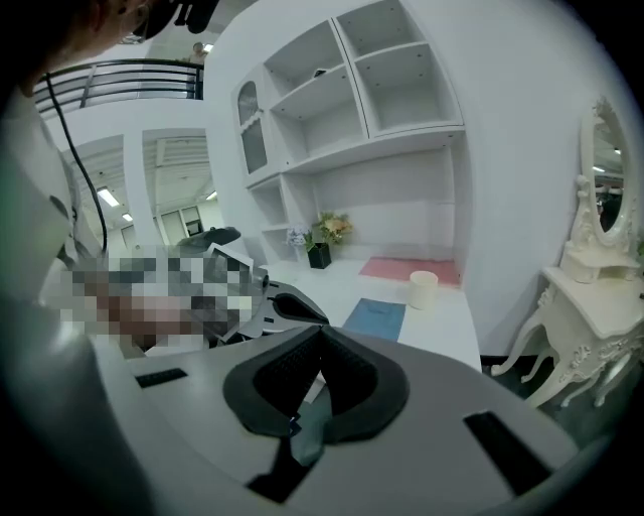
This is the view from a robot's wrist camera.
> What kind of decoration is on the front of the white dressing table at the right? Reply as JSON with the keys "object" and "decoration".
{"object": "white dressing table", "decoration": "ornate carved scrollwork"}
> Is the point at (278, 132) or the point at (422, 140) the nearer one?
the point at (422, 140)
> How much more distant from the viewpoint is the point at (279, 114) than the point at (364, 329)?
approx. 20 cm
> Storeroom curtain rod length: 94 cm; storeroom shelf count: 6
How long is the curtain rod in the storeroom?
The storeroom curtain rod is 94 cm long.
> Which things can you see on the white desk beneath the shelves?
On the desk there are flowers in a black pot, a flat pink item, a flat blue item and a cream-coloured cup-like container.
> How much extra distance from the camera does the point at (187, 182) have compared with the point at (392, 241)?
approx. 227 cm
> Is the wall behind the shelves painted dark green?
No, the wall is white.
